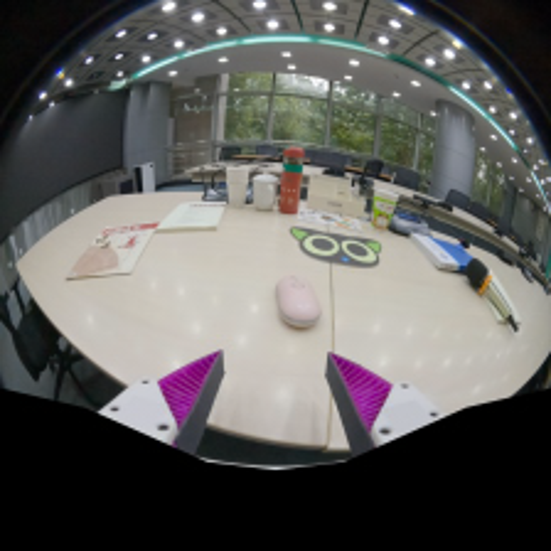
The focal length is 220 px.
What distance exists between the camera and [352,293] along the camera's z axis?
1.182ft

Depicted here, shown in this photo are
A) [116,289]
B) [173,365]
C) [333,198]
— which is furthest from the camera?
[333,198]

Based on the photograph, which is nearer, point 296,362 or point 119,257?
point 296,362

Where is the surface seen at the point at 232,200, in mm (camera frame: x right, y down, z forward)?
(-147, -251, 689)

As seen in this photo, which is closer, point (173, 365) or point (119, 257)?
point (173, 365)

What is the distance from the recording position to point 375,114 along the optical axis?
11.665 feet

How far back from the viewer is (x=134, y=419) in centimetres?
5.8

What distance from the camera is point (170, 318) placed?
0.911 ft

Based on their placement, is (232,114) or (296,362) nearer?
(296,362)

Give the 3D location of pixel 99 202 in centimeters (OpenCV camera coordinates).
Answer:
(-102.3, -41.7, 86.5)

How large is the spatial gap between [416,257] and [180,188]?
4834mm

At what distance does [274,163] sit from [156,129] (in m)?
3.75

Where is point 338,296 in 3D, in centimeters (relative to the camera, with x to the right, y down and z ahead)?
(10.5, 3.6, 35.1)

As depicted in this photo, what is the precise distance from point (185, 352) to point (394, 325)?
305mm

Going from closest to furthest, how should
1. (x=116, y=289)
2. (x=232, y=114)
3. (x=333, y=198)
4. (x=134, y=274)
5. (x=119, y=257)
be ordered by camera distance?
1. (x=116, y=289)
2. (x=134, y=274)
3. (x=119, y=257)
4. (x=333, y=198)
5. (x=232, y=114)

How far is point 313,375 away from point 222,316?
0.15 meters

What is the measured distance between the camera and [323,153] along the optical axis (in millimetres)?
3086

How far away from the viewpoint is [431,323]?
301 millimetres

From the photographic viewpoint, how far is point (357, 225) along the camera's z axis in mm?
672

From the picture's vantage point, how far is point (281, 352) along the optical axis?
250 mm

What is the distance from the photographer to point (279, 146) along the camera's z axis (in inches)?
173.08

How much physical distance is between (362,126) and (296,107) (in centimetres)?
161.7

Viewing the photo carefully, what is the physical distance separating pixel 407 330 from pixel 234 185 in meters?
0.63
